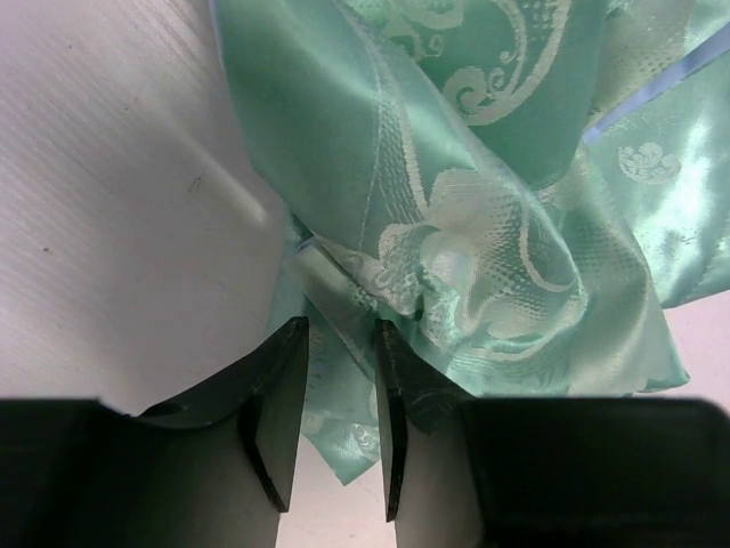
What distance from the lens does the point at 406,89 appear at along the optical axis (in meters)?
0.088

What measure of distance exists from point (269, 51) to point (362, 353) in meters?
0.104

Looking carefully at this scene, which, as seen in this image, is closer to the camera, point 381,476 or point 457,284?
point 457,284

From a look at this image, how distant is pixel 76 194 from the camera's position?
136 mm

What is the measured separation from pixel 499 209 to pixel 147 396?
141mm

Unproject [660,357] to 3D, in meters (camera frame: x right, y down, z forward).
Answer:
(0.121, 0.032, 0.176)

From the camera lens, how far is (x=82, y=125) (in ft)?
0.426

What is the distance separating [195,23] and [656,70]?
0.153 m

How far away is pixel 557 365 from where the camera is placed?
6.74 inches

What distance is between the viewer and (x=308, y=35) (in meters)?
0.077

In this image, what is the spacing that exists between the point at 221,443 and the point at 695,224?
21.4 centimetres

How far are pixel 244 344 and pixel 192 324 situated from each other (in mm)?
21

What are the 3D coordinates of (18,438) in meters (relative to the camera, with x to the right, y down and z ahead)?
(-0.025, 0.012, 0.033)

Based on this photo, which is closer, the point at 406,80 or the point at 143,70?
the point at 406,80

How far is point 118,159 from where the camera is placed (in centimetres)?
13.6

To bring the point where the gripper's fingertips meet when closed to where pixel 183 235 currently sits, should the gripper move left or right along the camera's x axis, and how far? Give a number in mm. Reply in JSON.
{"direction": "left", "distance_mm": 53}

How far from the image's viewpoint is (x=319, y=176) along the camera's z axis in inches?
3.86

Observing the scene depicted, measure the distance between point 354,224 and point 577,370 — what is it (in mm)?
115

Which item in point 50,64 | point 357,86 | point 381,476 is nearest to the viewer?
point 357,86

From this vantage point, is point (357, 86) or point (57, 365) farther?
point (57, 365)

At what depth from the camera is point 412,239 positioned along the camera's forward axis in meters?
0.118

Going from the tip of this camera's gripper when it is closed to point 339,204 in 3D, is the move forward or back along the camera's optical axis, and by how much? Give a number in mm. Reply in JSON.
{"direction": "back", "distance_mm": 45}

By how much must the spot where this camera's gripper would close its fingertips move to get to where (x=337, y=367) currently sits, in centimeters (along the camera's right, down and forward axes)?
(-0.2, 1.6, 1.8)

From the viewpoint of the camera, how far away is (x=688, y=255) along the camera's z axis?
194mm

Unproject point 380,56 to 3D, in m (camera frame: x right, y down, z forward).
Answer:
(0.005, -0.042, 0.085)

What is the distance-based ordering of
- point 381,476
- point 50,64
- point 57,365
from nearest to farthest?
1. point 50,64
2. point 57,365
3. point 381,476

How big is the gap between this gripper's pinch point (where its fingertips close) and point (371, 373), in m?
0.026
